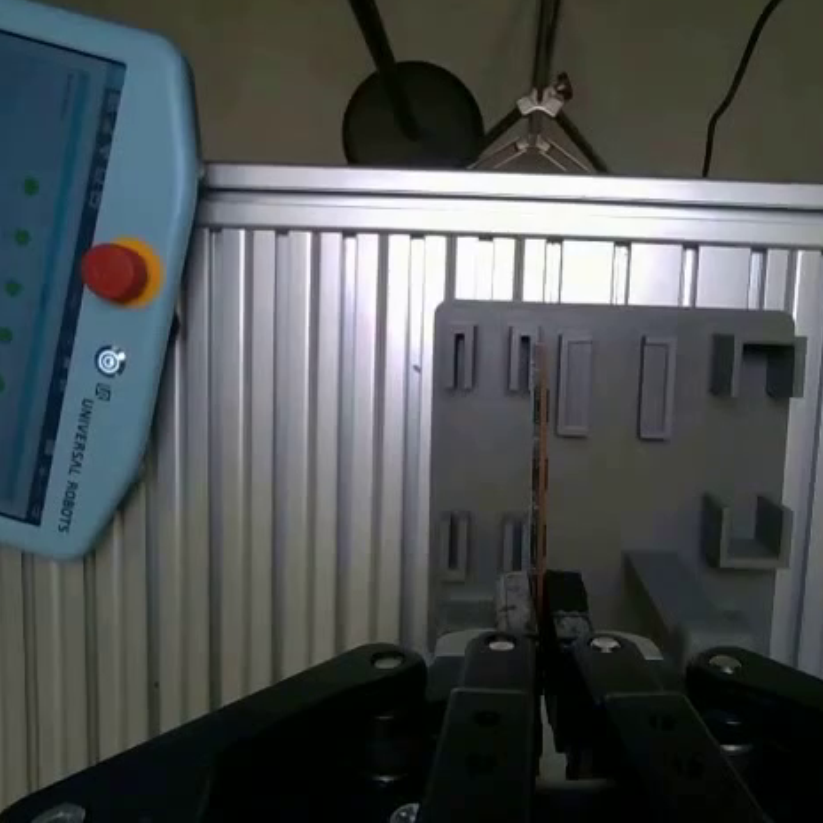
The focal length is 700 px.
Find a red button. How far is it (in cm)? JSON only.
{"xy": [114, 272], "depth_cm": 35.3}
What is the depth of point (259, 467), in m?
0.42
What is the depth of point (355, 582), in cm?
42.7
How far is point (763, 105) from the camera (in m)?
1.23
